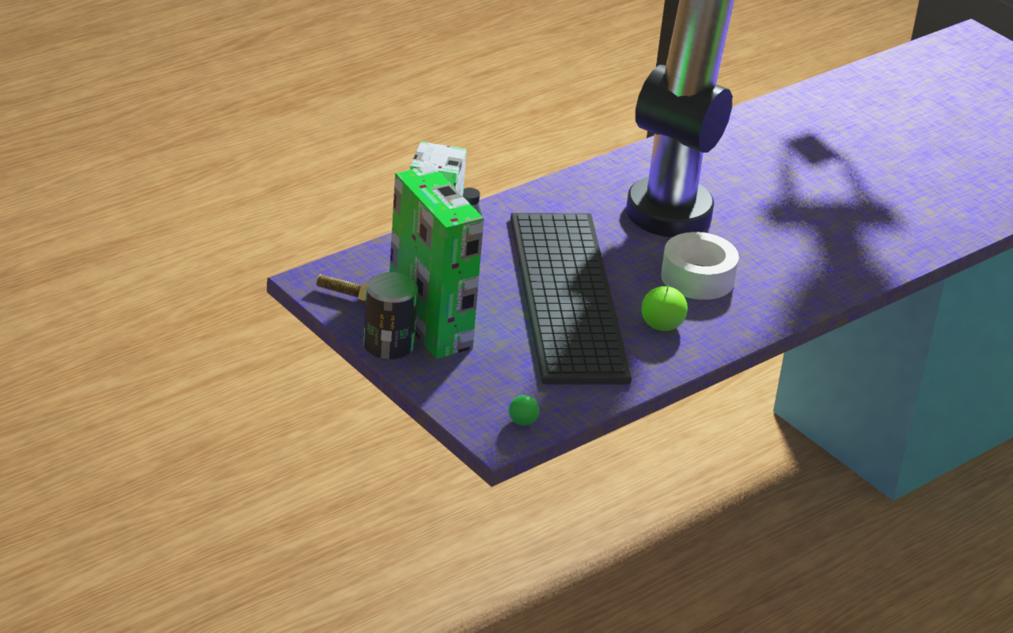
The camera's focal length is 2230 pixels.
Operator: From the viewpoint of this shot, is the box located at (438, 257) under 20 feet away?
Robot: yes
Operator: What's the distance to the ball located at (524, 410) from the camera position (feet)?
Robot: 10.2
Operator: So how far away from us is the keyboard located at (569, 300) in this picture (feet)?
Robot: 11.0
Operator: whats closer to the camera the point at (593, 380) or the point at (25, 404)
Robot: point at (593, 380)
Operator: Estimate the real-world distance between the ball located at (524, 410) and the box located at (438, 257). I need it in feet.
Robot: 0.8
